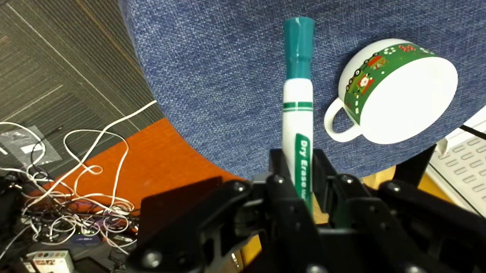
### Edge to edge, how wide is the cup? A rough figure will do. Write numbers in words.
One hundred thirty-five millimetres.

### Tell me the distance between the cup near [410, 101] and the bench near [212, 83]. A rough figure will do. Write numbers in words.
Two hundred forty-five millimetres.

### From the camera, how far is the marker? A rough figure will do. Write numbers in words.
One hundred fifty-nine millimetres.

